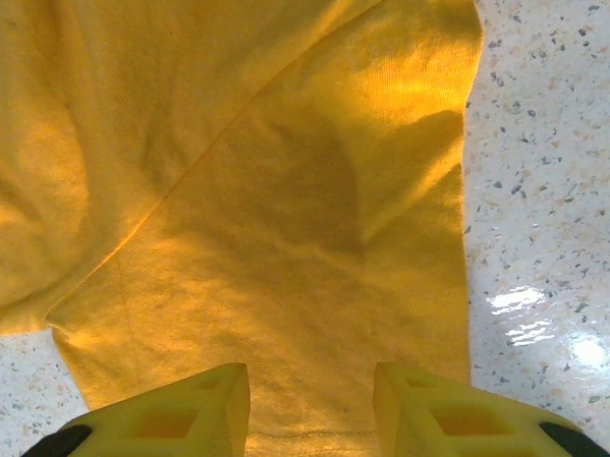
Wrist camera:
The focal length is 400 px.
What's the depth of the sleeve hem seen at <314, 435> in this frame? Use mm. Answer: 156
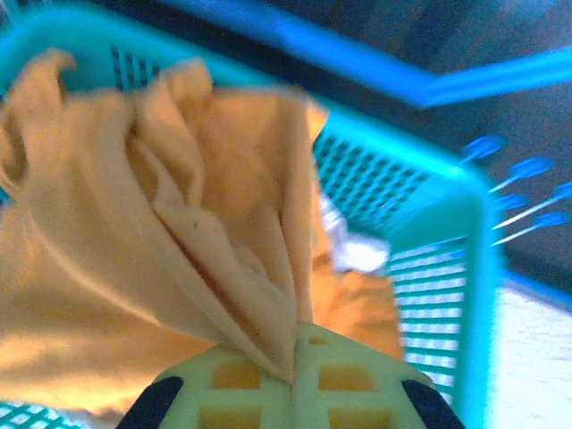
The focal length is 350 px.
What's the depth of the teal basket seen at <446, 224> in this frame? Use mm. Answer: 258
